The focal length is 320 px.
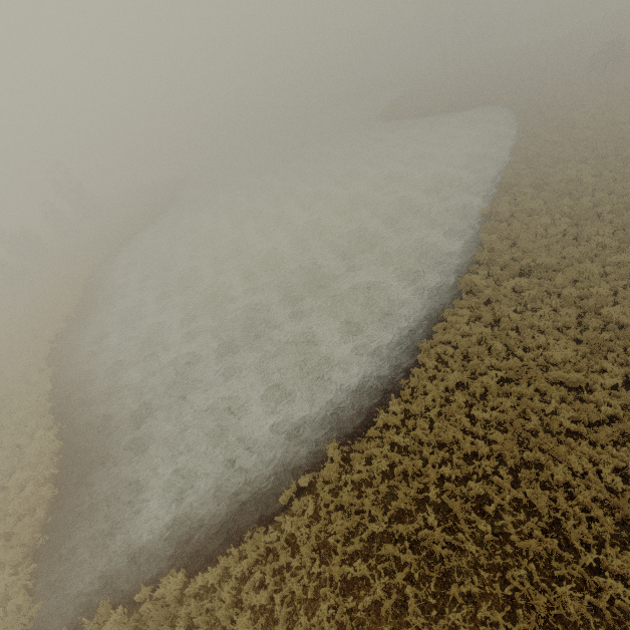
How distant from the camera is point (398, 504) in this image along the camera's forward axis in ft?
32.1

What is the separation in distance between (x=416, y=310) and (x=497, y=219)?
9352 mm

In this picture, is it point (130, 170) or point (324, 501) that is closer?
point (324, 501)

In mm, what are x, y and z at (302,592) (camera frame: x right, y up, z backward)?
(-335, -7502, -8693)

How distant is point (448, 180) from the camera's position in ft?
88.7

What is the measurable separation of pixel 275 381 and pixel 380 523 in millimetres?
7680

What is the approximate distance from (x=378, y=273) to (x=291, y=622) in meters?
16.3

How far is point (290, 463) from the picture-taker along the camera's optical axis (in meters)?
12.0

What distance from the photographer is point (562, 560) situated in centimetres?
811

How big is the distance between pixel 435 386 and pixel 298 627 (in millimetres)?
8563

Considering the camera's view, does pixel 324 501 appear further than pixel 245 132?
No

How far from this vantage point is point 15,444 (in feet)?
54.1

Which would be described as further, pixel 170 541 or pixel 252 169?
pixel 252 169

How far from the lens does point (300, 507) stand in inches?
422

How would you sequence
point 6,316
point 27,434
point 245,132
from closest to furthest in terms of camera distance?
point 27,434
point 6,316
point 245,132

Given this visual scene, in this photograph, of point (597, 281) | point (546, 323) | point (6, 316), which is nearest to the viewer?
point (546, 323)

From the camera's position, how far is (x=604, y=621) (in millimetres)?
7207

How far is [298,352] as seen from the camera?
54.4ft
